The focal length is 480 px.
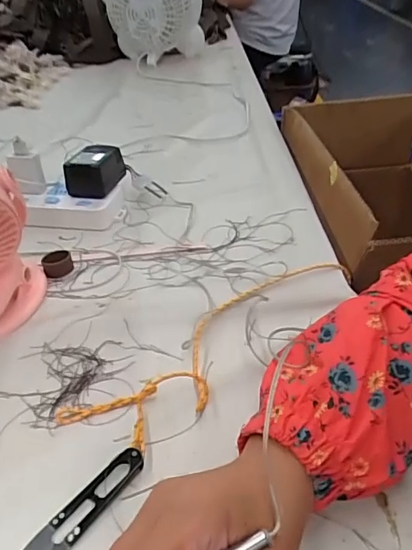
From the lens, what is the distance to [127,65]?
1.113m

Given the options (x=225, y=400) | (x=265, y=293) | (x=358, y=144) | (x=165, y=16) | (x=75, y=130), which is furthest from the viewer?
(x=165, y=16)

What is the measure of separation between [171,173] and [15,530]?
0.488 metres

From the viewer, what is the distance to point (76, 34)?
3.670ft

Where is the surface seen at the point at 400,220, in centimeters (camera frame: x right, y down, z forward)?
(35.5, -10.0, 87.8)

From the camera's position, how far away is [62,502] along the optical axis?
1.039 feet

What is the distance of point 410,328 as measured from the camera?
328mm

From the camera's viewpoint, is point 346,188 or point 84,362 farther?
point 346,188

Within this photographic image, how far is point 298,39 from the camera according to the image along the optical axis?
195.1cm

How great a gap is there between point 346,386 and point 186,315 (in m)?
0.191

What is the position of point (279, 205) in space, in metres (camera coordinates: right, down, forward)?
(0.089, -0.084, 0.584)

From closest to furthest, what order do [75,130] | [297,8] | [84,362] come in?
[84,362] < [75,130] < [297,8]

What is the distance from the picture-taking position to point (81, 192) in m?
0.575

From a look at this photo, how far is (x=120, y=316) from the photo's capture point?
44.5 cm

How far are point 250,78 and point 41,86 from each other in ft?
1.416

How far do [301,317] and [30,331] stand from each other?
248mm

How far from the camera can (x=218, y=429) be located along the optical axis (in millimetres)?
357

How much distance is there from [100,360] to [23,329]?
8.2 cm

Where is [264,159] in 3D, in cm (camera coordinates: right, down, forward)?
(8.5, -16.7, 69.8)

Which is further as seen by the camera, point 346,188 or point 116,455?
point 346,188

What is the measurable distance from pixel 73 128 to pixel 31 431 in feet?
2.092

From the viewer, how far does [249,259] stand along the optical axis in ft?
1.656
